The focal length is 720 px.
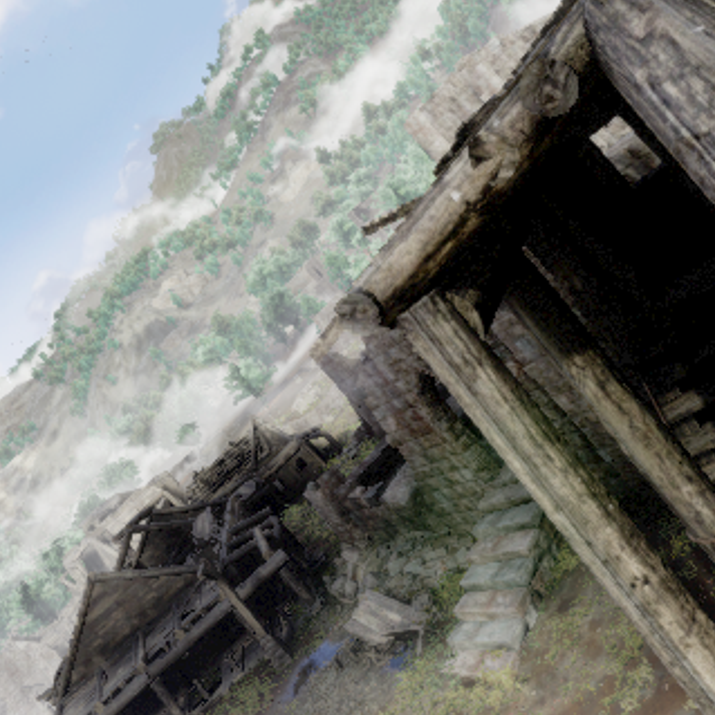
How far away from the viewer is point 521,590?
64.4 feet

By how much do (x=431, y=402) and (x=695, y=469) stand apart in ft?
50.2

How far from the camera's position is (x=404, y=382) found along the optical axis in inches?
882

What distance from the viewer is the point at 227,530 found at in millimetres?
36401

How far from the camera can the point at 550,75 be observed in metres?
3.93

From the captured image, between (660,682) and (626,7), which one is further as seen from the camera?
(660,682)

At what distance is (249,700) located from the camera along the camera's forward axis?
26169mm

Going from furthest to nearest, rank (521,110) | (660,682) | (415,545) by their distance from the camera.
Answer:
(415,545), (660,682), (521,110)

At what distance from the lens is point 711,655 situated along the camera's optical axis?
5.20 metres

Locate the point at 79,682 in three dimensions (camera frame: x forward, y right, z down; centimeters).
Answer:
(3101, -1203, 1372)

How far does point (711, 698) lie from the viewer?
5.27 meters

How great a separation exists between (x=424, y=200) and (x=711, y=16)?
1.93 metres

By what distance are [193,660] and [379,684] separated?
12665 millimetres

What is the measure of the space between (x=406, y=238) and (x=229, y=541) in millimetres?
32566

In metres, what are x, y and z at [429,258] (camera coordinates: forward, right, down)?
(4.76, 0.44, -0.67)

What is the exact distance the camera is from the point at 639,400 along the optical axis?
7204 millimetres

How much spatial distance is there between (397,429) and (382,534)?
652cm

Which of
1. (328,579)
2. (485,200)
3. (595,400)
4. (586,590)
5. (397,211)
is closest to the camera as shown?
(485,200)

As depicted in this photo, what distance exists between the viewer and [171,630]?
29.8 metres

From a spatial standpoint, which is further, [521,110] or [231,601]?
[231,601]

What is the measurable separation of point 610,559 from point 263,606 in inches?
1128

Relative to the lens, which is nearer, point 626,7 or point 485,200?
point 626,7

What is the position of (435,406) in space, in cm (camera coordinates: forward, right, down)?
(2255, 220, 134)
